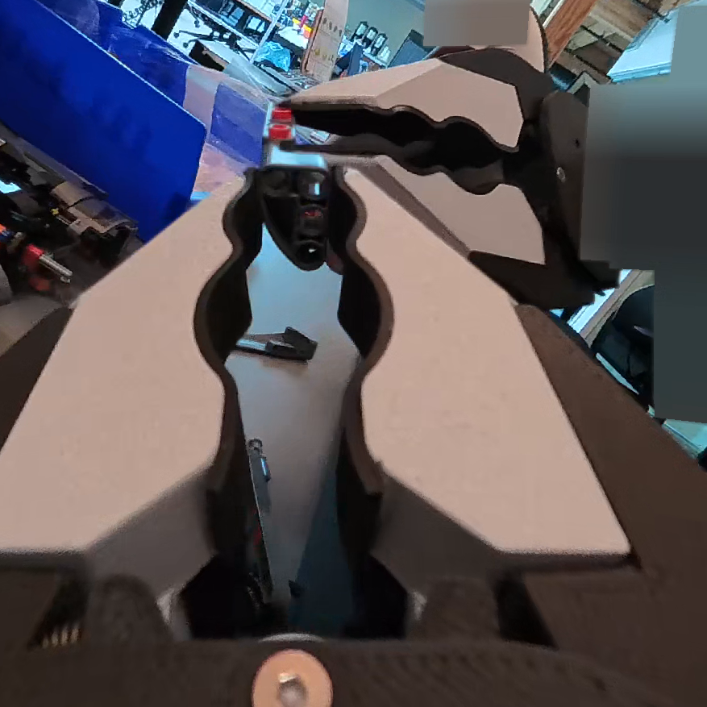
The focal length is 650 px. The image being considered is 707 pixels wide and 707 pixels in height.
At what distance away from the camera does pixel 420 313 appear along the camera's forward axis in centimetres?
9.4

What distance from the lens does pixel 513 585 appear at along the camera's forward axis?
68 mm

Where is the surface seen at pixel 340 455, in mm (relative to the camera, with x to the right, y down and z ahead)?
(-9, 51, 383)

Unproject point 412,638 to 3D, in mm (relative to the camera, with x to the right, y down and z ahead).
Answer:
(5, 23, 62)

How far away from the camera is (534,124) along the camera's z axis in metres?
0.23

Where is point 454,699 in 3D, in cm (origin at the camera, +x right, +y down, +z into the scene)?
(0.7, 2.5, 5.5)

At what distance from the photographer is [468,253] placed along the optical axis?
0.19 m

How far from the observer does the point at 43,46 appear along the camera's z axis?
43.7cm

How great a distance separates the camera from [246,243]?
0.398ft

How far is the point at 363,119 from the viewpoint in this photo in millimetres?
168

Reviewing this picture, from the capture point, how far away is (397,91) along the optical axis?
0.17 m

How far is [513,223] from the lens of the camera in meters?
0.20
